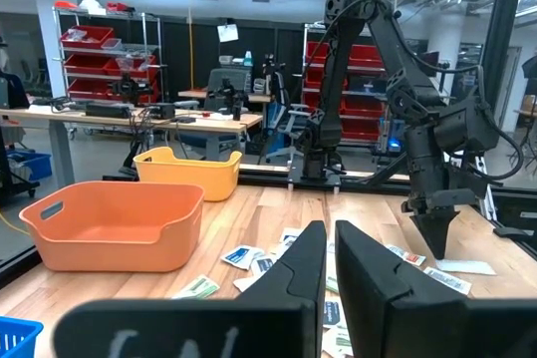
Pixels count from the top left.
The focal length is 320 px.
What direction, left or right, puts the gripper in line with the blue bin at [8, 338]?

Left for the blue bin at [8, 338].

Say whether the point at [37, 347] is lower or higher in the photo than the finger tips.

In the photo, the point at [37, 347] appears lower than the finger tips.

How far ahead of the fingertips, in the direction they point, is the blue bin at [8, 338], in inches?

3.9 inches.

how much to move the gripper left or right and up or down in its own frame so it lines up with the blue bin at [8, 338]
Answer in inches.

It's 9.6 inches to the left and 5.9 inches down.

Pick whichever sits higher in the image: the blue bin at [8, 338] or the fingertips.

In the image, the fingertips appear higher than the blue bin at [8, 338].

